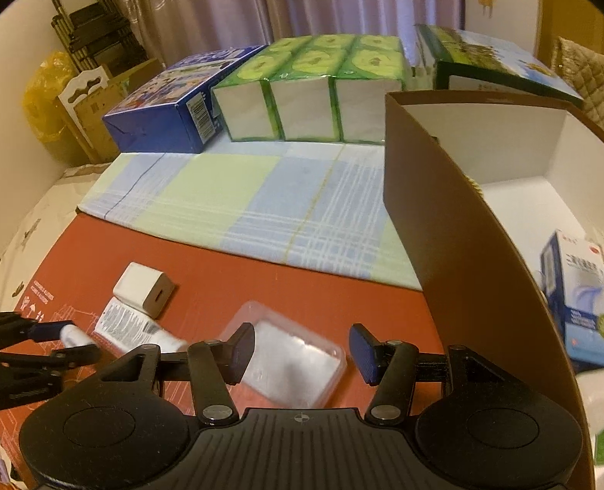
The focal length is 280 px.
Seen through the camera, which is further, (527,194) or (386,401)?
(527,194)

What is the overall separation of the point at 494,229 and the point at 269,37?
145.5 cm

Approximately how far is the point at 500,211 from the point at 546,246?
0.203ft

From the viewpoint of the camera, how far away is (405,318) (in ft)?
0.67

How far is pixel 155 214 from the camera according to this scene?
0.32 metres

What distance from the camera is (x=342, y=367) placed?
187mm

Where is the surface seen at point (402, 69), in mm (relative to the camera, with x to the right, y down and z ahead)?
(120, -214, 285)

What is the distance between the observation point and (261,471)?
38mm

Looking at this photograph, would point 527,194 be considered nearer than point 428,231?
No

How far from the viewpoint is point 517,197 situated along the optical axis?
251mm

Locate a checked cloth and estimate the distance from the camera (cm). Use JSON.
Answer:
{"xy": [245, 211], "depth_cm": 29.9}

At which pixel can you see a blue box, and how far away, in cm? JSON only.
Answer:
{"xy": [164, 111], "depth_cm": 34.6}

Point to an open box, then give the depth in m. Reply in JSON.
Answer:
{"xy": [456, 226], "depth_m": 0.139}

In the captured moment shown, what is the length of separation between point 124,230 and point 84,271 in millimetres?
79

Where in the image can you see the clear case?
(291, 360)

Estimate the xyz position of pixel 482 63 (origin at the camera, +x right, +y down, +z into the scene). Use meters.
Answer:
(0.193, -0.200, 0.217)

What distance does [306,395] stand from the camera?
0.18m

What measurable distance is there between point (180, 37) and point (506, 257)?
1789 mm

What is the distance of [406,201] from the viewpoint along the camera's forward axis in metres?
0.21

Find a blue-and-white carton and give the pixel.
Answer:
(575, 303)

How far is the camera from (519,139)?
0.22 metres

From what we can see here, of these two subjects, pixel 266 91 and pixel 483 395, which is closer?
pixel 483 395
